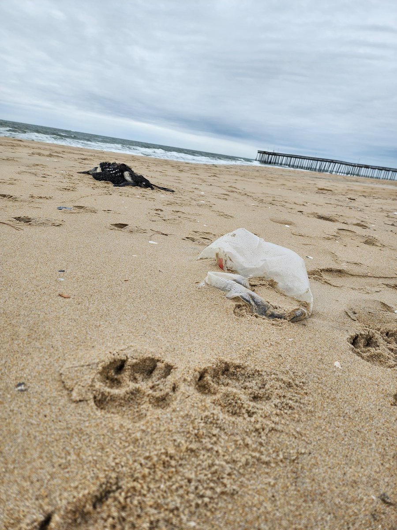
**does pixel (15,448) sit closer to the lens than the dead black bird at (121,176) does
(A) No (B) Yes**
B

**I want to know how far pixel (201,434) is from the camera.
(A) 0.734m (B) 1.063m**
A

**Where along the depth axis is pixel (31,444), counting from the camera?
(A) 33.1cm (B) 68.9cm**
B

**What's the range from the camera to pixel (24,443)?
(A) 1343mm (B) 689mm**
B

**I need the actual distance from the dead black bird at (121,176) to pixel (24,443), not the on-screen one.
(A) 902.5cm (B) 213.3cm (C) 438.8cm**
B

